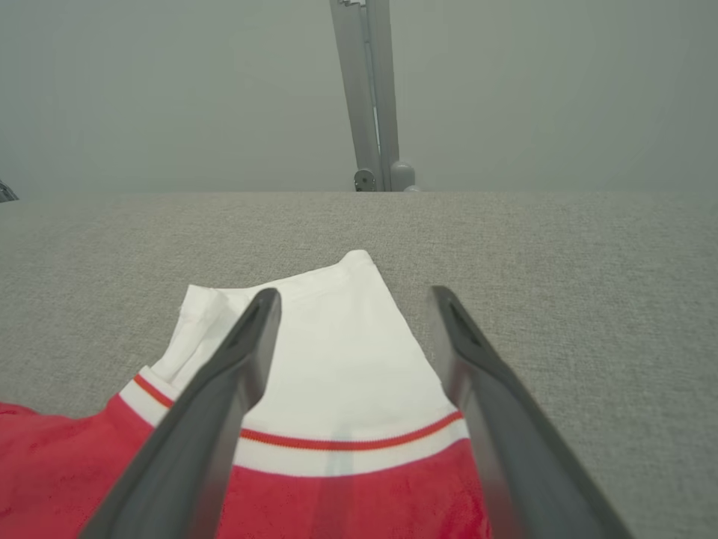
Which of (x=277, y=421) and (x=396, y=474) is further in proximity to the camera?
(x=277, y=421)

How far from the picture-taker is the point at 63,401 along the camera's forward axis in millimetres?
186

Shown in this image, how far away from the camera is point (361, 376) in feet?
0.57

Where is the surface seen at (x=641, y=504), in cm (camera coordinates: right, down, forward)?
(9.8, 8.2, 12.9)

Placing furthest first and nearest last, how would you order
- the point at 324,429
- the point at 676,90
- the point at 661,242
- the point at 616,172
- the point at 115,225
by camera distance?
the point at 616,172
the point at 676,90
the point at 115,225
the point at 661,242
the point at 324,429

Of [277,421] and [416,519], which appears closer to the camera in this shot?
[416,519]

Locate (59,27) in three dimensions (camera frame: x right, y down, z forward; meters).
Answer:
(-0.502, -0.407, 0.566)

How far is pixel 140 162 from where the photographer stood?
728mm

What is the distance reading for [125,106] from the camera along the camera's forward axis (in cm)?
64.4

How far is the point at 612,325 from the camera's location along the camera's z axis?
18.5cm

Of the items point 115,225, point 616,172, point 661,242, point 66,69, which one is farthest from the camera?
point 66,69

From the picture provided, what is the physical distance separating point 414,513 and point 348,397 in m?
0.05

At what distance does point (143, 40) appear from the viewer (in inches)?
21.83

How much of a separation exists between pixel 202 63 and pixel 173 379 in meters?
0.56

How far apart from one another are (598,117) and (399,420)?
531 millimetres

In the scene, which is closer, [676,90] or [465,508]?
[465,508]

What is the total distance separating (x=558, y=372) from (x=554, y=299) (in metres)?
0.05

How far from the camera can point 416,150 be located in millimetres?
596

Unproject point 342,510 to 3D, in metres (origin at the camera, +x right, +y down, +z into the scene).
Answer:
(-0.006, 0.088, 0.134)

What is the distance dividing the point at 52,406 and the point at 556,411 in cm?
24.8

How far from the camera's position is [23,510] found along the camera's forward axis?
13.5 cm

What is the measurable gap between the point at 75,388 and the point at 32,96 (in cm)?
80.4

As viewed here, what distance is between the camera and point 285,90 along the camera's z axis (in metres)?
0.56
